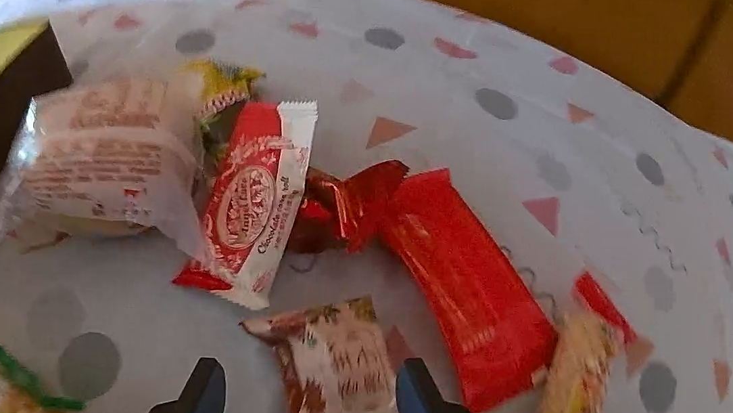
Toward the red foil sweet near (500, 338), the red-and-white packet near (256, 194) must move in the image in this vertical direction: down.
To reach the red foil sweet near (500, 338), the red-and-white packet near (256, 194) would have to move horizontally in the image, toward the right.
